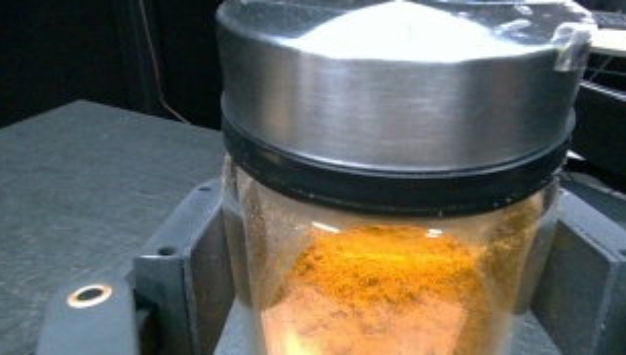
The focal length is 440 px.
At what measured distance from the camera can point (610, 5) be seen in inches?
55.81

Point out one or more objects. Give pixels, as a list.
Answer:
- clear spice jar (385, 315)

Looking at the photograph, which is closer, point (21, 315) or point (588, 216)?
point (588, 216)

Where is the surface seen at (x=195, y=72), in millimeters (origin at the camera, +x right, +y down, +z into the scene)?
(-364, -329, 1390)

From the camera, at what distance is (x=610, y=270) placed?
0.067 meters

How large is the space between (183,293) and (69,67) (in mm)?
1257

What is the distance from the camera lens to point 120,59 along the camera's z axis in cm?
126.2

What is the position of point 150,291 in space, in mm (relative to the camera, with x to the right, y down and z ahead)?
(-26, 18, 72)

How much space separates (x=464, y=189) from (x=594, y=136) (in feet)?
2.527

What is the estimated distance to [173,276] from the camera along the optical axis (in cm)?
7.1

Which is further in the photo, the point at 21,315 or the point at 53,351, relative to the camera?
the point at 21,315

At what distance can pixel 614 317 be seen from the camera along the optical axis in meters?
0.068

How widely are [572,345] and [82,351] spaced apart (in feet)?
0.255

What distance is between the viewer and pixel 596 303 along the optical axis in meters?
0.070

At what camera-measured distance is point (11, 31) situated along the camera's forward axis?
1.004 meters

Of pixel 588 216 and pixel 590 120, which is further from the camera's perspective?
pixel 590 120

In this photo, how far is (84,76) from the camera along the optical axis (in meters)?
1.176
